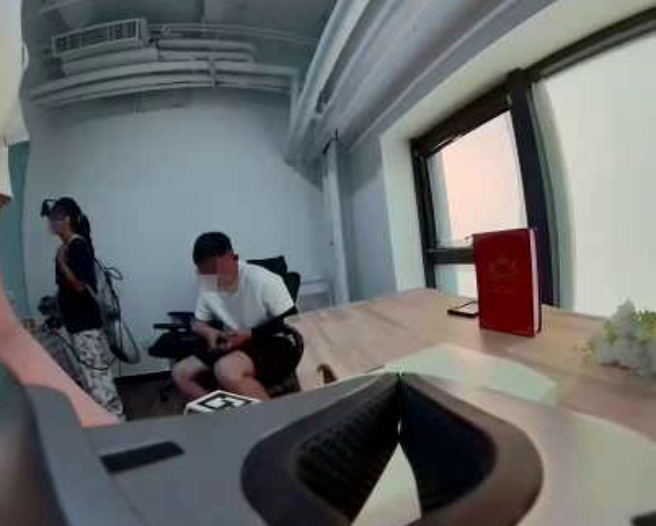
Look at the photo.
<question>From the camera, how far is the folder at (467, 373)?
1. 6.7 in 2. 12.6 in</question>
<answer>2</answer>
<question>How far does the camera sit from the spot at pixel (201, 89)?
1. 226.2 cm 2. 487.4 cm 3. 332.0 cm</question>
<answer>1</answer>
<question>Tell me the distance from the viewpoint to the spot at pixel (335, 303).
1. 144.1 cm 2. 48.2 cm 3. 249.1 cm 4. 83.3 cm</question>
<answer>3</answer>
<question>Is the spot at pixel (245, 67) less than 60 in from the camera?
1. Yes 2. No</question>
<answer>2</answer>
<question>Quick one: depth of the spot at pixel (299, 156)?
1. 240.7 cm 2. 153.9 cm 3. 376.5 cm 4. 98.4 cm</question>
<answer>1</answer>
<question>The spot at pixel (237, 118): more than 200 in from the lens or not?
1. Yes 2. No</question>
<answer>2</answer>
